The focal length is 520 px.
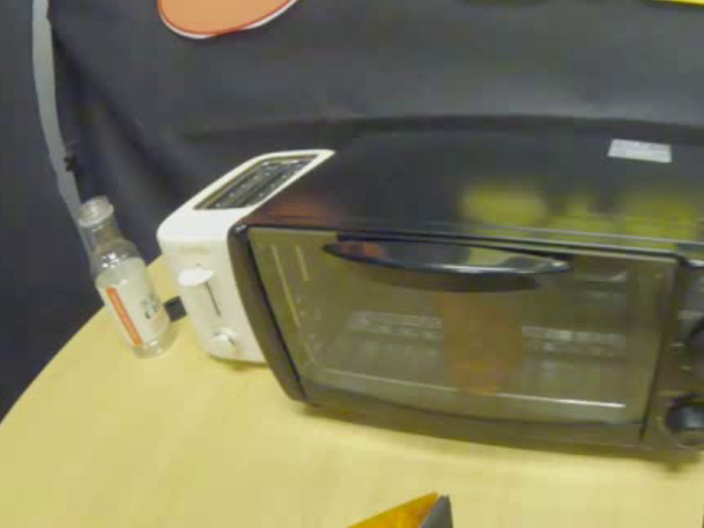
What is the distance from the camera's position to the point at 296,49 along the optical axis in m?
0.629

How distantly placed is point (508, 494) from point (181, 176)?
66.9 centimetres

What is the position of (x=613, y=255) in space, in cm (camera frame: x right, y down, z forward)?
(13.1, -0.6, 24.1)

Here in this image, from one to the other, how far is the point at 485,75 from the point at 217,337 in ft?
1.412

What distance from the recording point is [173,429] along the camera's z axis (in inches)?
17.83

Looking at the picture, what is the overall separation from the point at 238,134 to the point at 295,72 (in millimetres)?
124

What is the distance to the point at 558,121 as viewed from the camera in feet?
1.797

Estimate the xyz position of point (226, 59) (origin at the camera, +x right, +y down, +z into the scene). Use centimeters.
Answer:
(-20.7, -31.3, 66.5)

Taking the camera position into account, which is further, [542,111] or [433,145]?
[542,111]

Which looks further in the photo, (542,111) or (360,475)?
(542,111)

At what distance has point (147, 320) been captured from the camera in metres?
0.550

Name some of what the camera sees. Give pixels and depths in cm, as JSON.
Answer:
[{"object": "toaster oven", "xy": [509, 302], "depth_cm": 28.8}, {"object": "counter", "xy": [182, 488], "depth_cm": 38.3}]

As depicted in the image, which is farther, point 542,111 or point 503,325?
point 542,111

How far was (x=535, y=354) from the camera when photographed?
0.991 feet

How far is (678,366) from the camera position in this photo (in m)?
0.248

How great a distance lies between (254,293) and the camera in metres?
0.373

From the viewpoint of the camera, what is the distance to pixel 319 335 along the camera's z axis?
0.374m

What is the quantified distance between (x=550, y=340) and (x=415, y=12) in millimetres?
484
